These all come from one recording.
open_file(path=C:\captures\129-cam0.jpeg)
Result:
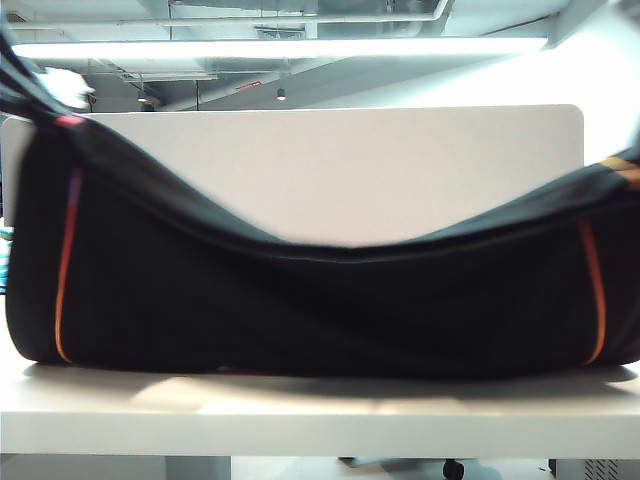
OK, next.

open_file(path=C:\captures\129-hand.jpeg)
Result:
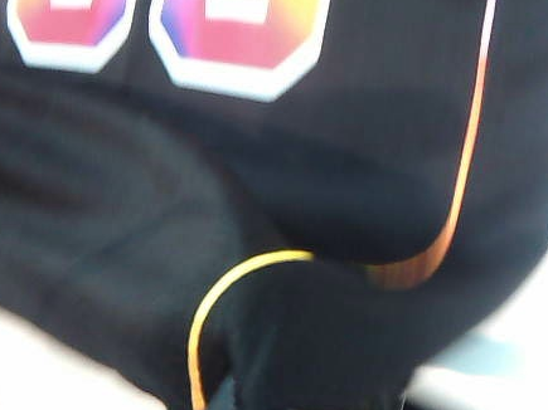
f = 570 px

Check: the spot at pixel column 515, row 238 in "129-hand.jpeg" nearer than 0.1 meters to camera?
nope
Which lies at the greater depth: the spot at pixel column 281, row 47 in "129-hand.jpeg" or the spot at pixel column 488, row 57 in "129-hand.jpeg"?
the spot at pixel column 281, row 47 in "129-hand.jpeg"
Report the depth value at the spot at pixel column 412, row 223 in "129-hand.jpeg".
roughly 0.244 meters
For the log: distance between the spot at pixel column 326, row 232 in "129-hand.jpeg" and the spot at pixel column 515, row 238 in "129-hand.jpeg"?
roughly 0.080 meters
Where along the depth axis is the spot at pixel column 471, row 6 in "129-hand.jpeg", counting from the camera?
roughly 0.234 meters
